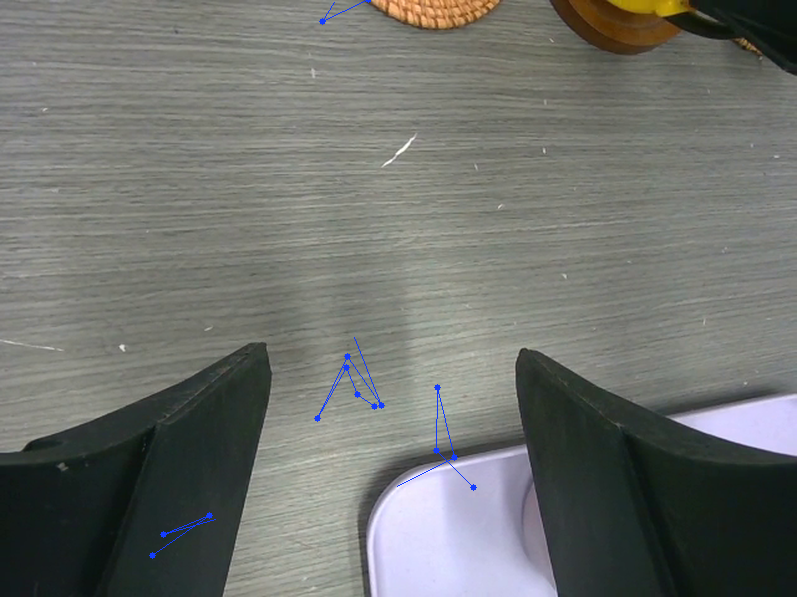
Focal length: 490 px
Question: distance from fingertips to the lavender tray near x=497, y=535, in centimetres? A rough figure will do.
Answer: About 16cm

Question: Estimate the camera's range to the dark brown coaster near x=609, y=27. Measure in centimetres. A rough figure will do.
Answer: About 27cm

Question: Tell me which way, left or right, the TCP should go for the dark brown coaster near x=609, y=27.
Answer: Right

